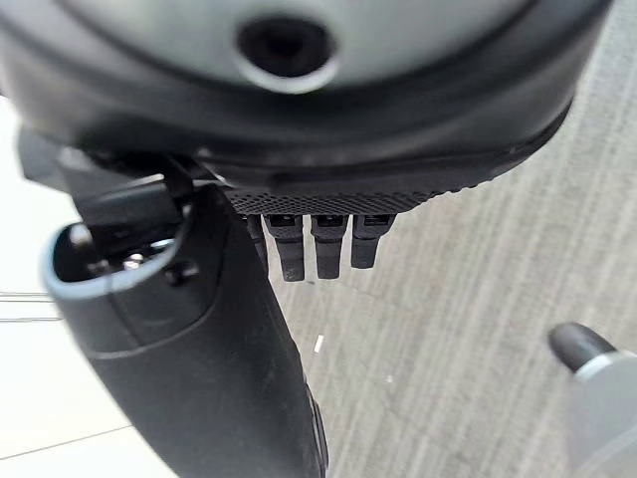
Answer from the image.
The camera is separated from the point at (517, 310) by 0.579 meters.
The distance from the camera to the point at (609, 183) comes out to 0.496 meters.
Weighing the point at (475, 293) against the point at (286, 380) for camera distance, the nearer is the point at (286, 380).
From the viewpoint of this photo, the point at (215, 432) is 0.067 meters away.
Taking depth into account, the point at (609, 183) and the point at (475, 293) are 0.288 meters apart.
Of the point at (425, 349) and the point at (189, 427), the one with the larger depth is the point at (425, 349).
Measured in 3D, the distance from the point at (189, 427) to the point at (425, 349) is 0.723 meters.
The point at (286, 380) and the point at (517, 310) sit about 0.641 meters from each other.
